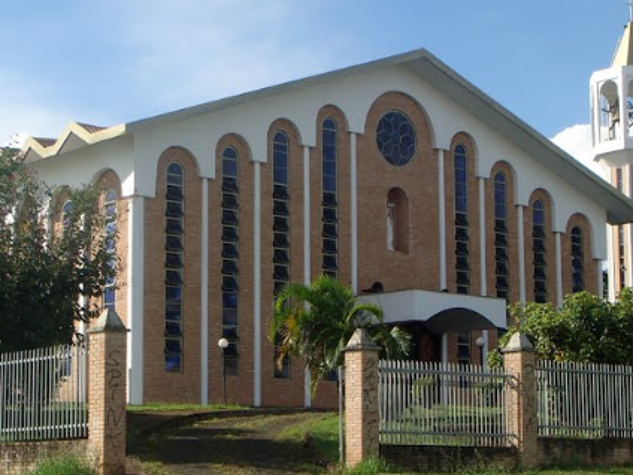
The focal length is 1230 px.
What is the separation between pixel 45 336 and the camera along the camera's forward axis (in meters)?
20.4

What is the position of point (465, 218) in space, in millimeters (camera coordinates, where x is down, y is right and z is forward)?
(-572, 4570, 38311)

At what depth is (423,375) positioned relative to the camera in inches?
711

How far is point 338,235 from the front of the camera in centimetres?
3544

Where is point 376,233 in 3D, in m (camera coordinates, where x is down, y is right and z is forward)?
(-0.11, 1.77, 36.33)

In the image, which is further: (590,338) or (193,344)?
(193,344)

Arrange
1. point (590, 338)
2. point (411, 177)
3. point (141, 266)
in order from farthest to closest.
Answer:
1. point (411, 177)
2. point (141, 266)
3. point (590, 338)

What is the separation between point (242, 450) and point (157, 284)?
1213 centimetres

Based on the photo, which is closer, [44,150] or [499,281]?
[44,150]

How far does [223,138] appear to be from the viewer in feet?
110

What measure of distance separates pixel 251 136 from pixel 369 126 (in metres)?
4.30

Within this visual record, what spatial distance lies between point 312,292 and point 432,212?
39.5 ft

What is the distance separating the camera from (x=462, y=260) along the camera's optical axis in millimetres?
38024

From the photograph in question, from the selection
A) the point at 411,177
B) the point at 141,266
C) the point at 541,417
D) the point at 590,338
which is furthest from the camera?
the point at 411,177

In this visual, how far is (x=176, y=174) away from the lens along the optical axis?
32.5 m

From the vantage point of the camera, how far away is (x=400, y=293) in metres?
34.1

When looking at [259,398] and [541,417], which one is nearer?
[541,417]

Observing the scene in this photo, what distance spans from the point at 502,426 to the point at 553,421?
1113mm

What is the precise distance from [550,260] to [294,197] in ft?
32.3

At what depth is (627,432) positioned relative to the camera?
67.8 ft

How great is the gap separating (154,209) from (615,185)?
63.2 ft

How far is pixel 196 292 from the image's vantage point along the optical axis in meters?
32.3

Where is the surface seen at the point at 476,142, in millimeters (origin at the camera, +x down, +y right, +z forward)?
(-2958, 4998, 38861)
